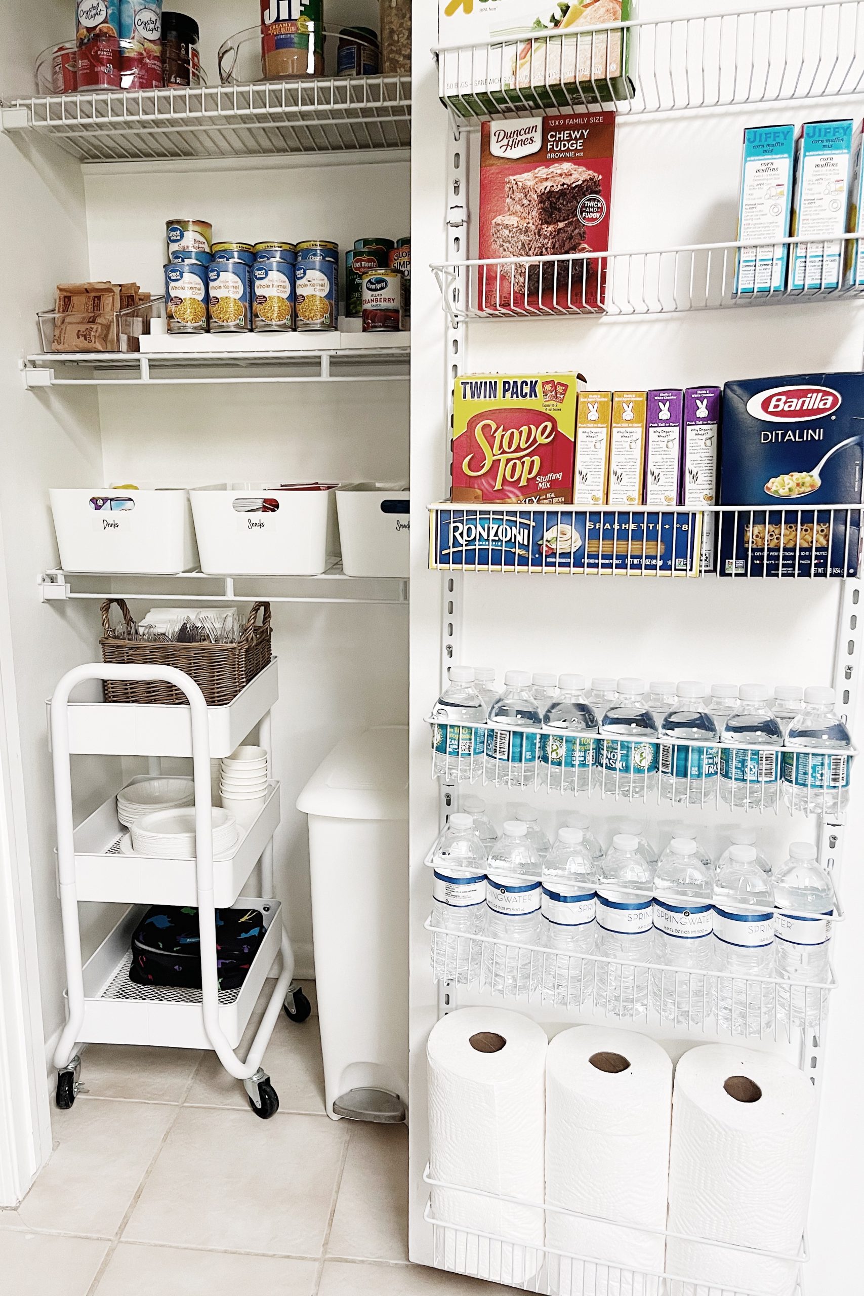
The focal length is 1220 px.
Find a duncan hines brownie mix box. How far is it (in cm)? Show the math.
Position in the image: (545, 209)
Opposite edges: (533, 305), (556, 116)
Size in pixels = √((556 − 533)² + (305 − 116)²) = 190 px
True size ≈ 20.0 cm
Distance from the camera = focal length × true size / size in pixels = 1220 × 20.0 / 190 = 128.4 cm
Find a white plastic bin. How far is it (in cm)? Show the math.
Position in the image: (363, 920)
Opposite edges: (359, 734), (363, 1119)
Size in pixels = √((363 − 359)² + (1119 − 734)²) = 385 px
True size ≈ 53.6 cm
Distance from the camera = focal length × true size / size in pixels = 1220 × 53.6 / 385 = 169.8 cm
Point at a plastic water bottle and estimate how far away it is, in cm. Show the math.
Position in the image: (744, 943)
Opposite edges: (741, 846), (746, 1035)
Size in pixels = √((746 − 741)² + (1035 − 846)²) = 189 px
True size ≈ 19.9 cm
Distance from the camera = focal length × true size / size in pixels = 1220 × 19.9 / 189 = 128.5 cm
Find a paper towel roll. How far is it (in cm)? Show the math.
Position in the image: (489, 1135)
Opposite edges: (483, 1008), (494, 1281)
Size in pixels = √((494 − 483)² + (1281 − 1008)²) = 273 px
True size ≈ 31.3 cm
Distance from the camera = focal length × true size / size in pixels = 1220 × 31.3 / 273 = 139.9 cm
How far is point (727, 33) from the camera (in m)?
1.254
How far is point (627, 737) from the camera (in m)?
1.281
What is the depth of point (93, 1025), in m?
1.760
